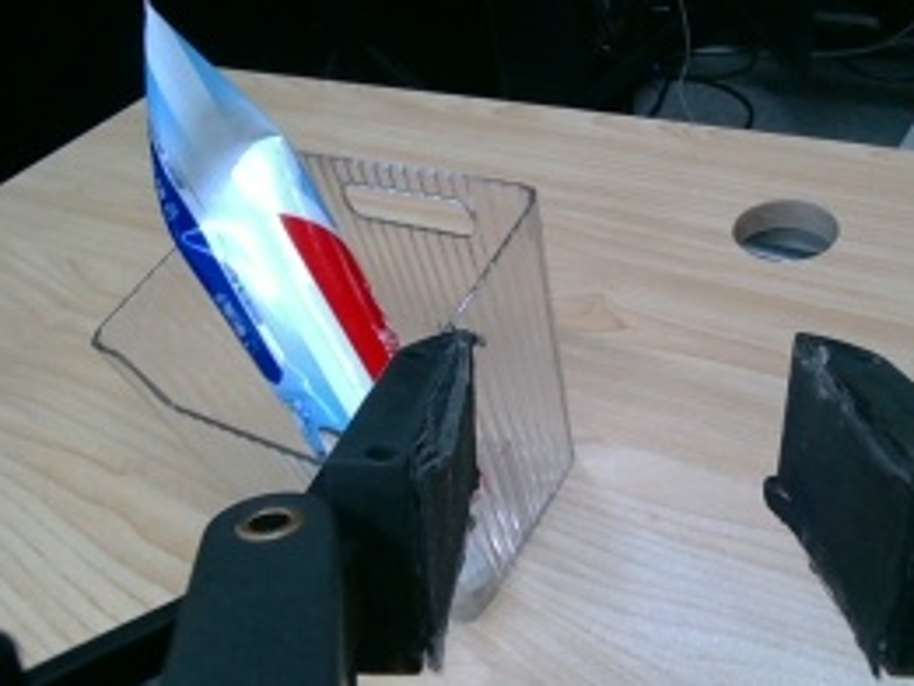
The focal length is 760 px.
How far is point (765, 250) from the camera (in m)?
0.38
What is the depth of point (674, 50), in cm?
189.3
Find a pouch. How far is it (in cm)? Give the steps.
Location: (260, 281)
Endpoints: (179, 249), (305, 173)
Size in the image = √((305 - 179)² + (249 - 173)²) = 147 px
Real size ≈ 4.4 cm
Depth = focal length × real size / size in the image = 760 × 4.4 / 147 = 22.7 cm
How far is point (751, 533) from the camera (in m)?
0.26
